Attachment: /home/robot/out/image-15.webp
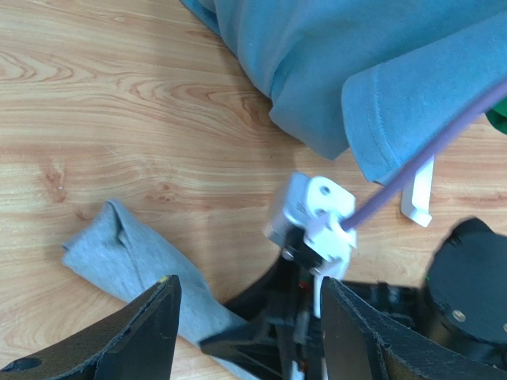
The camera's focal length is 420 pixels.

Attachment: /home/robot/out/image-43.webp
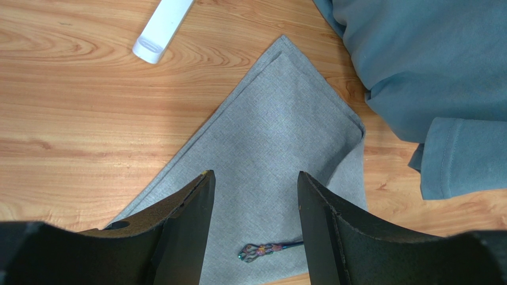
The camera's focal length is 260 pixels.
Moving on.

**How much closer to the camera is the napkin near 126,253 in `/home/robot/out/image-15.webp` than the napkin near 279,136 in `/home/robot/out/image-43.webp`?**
6.0 cm

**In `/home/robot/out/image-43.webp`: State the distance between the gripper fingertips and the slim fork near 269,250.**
roughly 25.8 cm

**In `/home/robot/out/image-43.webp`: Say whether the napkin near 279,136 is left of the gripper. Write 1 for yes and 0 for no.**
0

